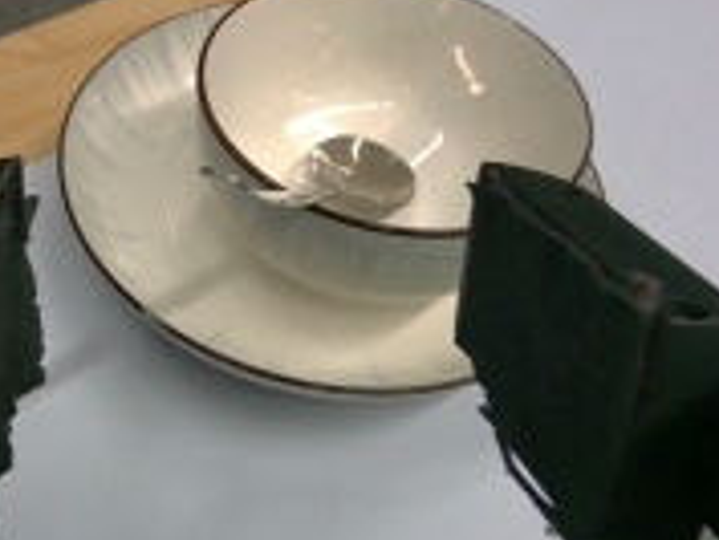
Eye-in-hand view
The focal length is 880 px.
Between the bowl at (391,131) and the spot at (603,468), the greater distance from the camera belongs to the bowl at (391,131).
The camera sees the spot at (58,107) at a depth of 0.359 m.
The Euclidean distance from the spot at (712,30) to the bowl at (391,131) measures 0.221 m.
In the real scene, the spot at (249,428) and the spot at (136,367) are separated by 0.039 m, point to point.
